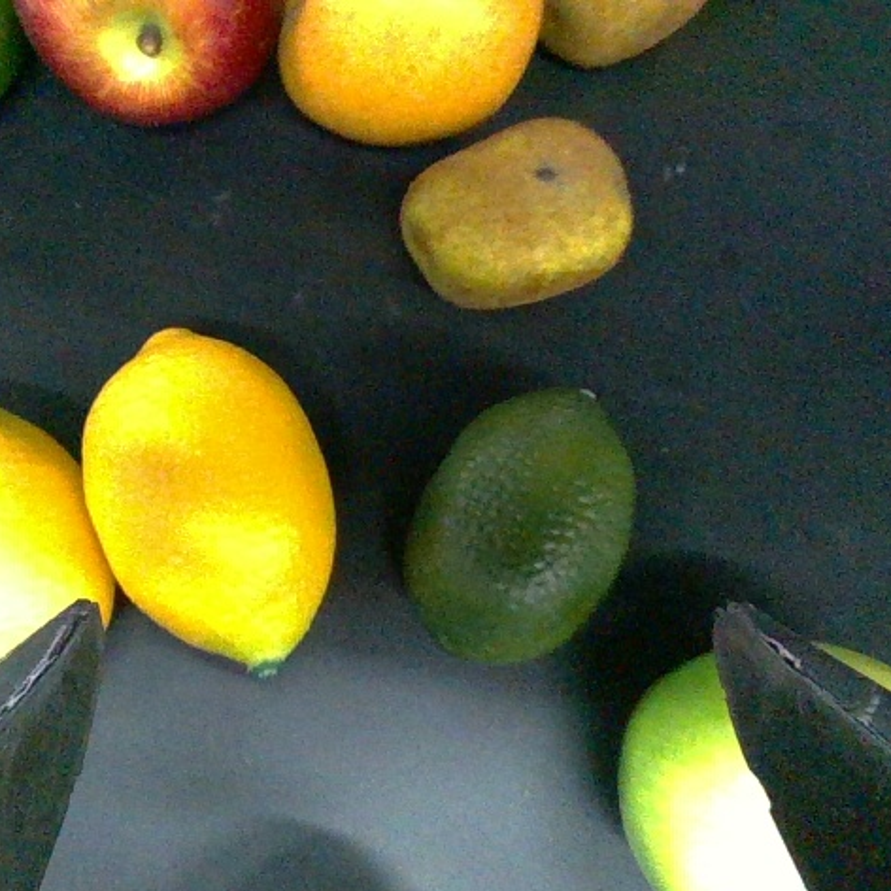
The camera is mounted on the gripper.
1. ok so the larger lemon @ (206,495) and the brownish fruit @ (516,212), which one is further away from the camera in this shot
the brownish fruit
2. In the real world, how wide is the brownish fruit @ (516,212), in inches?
2.7 inches
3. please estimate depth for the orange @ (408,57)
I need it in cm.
22.7 centimeters
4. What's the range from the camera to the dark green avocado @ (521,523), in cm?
19.1 centimeters
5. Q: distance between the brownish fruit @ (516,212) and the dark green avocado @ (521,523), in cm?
9.4 centimeters
